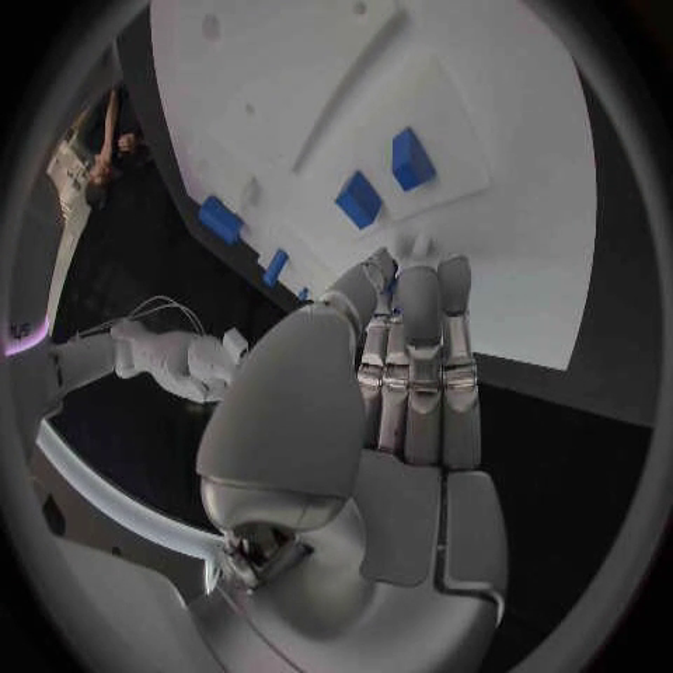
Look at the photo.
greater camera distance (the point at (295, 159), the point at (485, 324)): The point at (485, 324)
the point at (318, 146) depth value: 8.3cm
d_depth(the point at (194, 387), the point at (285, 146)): 18.8cm
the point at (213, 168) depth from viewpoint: 13.6cm
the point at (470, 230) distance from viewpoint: 8.1cm
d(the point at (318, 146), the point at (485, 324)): 16.2cm
